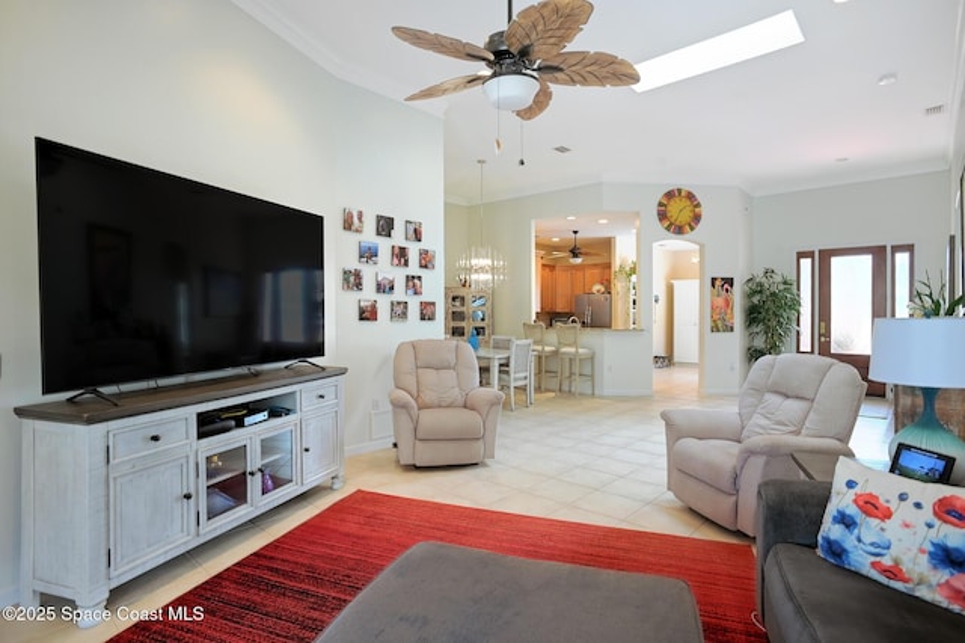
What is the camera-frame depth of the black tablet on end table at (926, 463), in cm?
188.3
